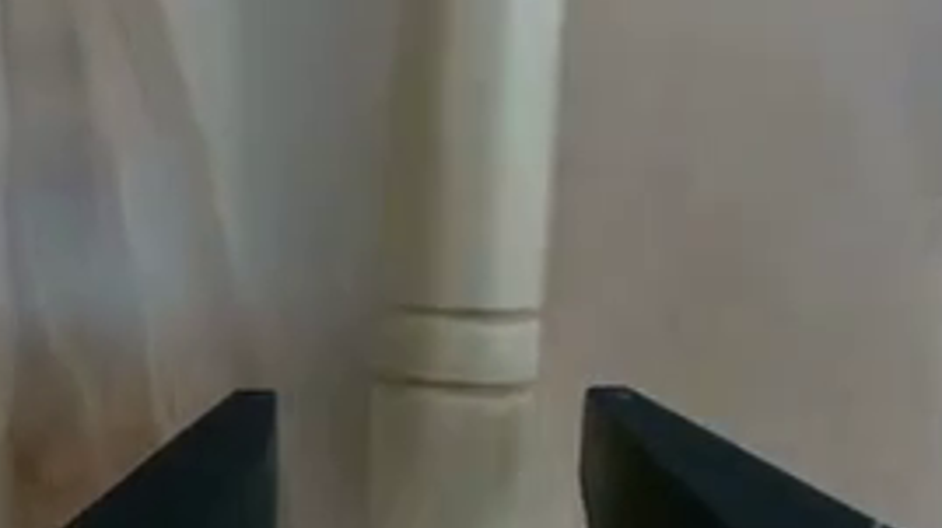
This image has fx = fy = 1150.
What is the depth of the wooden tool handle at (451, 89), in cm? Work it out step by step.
Real size: about 1.6 cm
Endpoints: (394, 86), (555, 97)
Size in the image = sqrt((555 - 394)^2 + (97 - 86)^2) = 161 px
Depth = focal length * real size / size in the image = 1150 * 1.6 / 161 = 11.4 cm
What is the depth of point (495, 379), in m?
0.112
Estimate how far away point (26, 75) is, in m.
0.127
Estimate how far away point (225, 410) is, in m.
0.099
